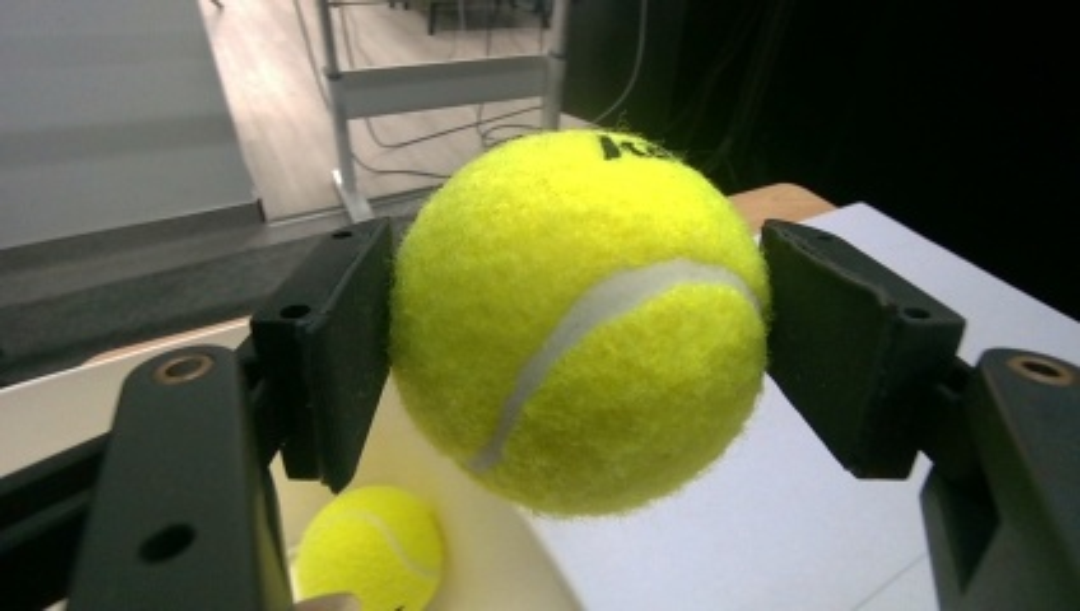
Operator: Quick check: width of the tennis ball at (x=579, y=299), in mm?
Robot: 54 mm
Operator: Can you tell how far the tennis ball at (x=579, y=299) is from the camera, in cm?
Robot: 6.6 cm
